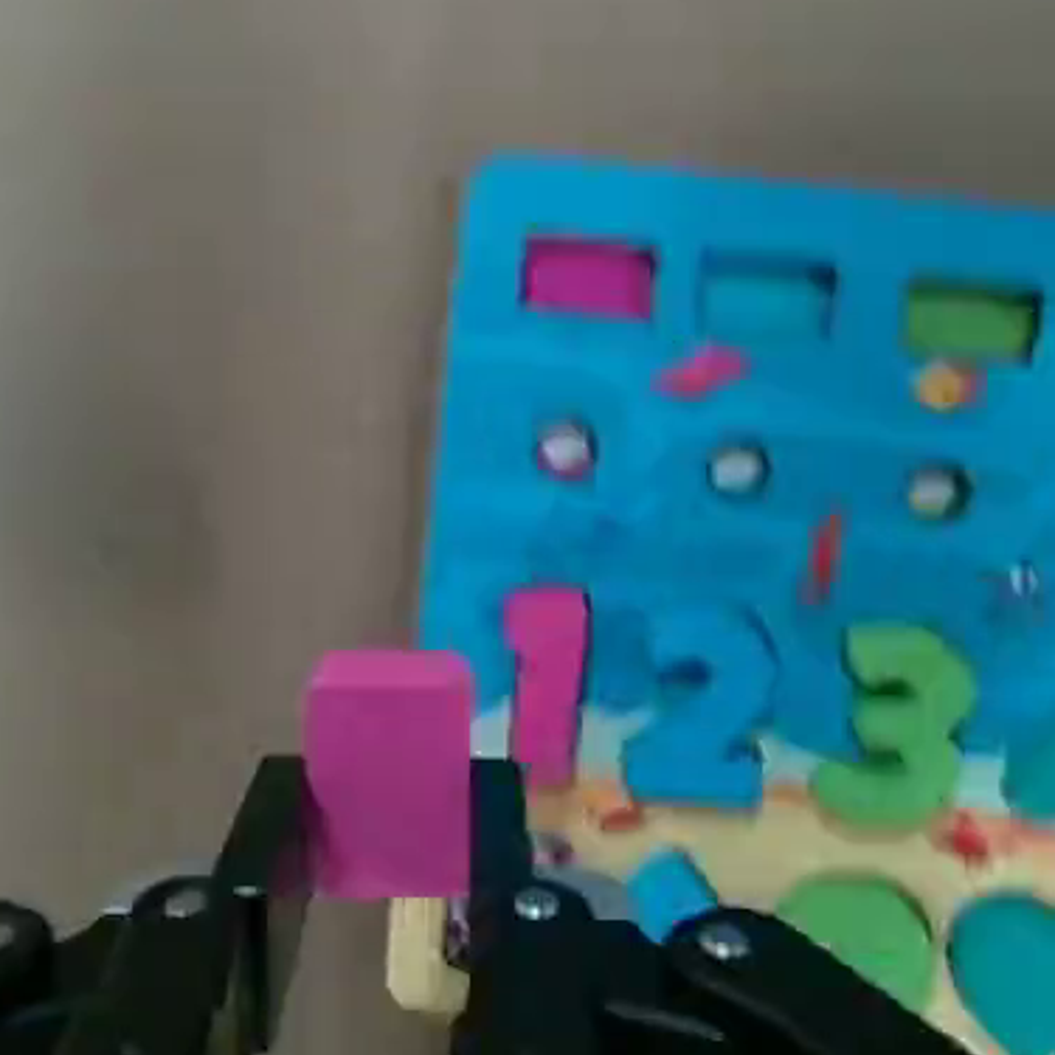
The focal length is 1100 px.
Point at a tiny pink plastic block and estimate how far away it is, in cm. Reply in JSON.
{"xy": [386, 713], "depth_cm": 14.7}
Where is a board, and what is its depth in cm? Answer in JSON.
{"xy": [887, 558], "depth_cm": 20.8}
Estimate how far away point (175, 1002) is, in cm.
9.1
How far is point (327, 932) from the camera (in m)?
0.24
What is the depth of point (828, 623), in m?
0.21
